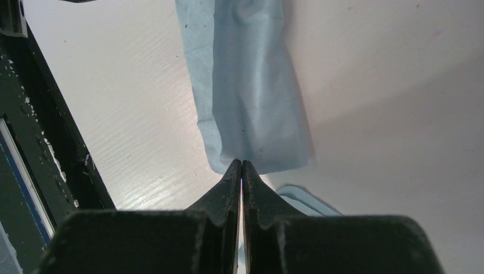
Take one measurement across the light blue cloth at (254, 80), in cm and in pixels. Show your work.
Real span ≈ 7.0 cm
Edge pixels: (193, 92), (293, 73)
Span in pixels = √((293 - 193)² + (92 - 73)²) = 102 px
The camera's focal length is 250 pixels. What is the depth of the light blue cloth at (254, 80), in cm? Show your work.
Depth = focal length × real span / span in pixels = 250 × 7.0 / 102 = 17.2 cm
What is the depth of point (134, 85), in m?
0.19
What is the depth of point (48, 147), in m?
0.23
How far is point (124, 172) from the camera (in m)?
0.21
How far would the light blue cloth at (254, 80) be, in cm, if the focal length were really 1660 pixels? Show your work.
Depth = focal length × real span / span in pixels = 1660 × 7.0 / 102 = 113.9 cm
